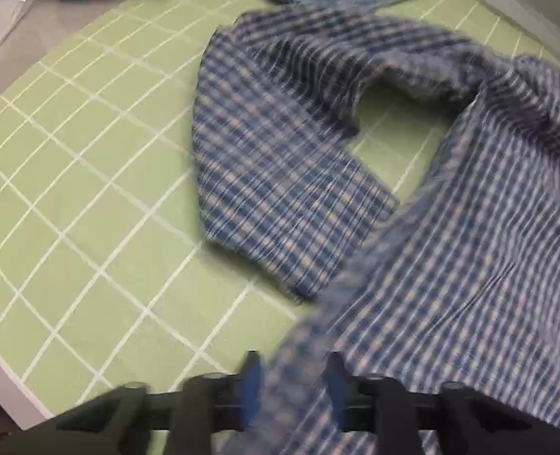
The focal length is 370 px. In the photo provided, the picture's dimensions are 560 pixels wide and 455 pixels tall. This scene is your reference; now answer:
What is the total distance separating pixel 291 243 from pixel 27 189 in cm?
18.8

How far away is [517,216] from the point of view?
236 mm

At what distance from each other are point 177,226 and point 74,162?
95 mm

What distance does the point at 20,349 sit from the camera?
0.173 meters

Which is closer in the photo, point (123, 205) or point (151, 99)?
point (123, 205)

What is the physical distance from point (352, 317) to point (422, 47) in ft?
0.725

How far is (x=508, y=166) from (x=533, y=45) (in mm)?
328

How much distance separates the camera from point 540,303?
0.707 feet

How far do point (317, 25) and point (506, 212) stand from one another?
0.212m

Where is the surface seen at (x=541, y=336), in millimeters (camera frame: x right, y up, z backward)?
(184, -71, -204)

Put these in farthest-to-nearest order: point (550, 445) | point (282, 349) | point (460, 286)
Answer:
point (460, 286), point (282, 349), point (550, 445)

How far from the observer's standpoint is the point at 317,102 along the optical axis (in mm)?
253

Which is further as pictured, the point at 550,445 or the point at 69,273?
the point at 69,273

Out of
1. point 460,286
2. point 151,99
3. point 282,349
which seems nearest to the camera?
point 282,349

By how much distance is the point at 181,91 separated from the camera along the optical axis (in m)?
0.261

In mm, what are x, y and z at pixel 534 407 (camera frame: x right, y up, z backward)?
(172, -116, -184)

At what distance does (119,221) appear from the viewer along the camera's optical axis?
214 mm

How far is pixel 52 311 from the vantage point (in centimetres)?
18.6

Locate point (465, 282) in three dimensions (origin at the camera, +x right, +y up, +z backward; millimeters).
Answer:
(121, -33, -219)

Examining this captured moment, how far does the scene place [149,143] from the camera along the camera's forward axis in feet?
0.783

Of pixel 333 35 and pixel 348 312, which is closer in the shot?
pixel 348 312

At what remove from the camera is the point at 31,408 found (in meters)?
0.160

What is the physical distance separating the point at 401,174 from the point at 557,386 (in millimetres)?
194
